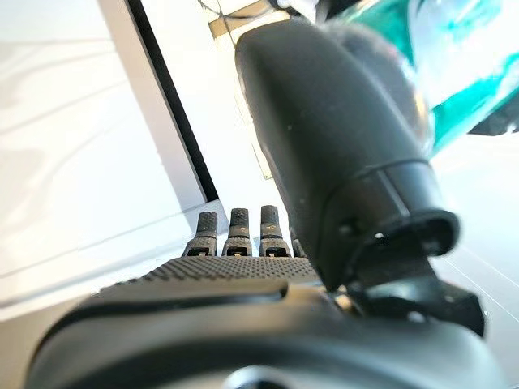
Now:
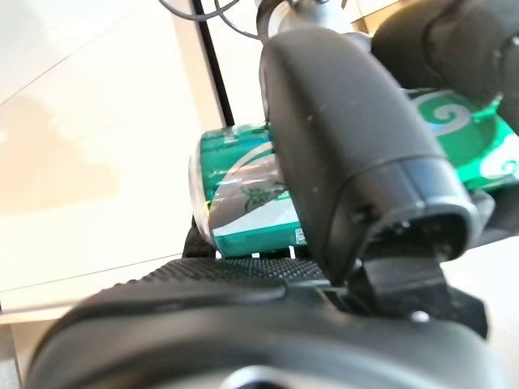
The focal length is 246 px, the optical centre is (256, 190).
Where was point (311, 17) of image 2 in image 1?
out of view
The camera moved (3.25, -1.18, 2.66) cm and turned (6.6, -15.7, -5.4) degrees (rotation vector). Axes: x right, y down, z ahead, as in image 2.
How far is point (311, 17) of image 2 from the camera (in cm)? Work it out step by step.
Match in image 1: out of view, so can't triangulate
Depth ≈ 15.8 cm
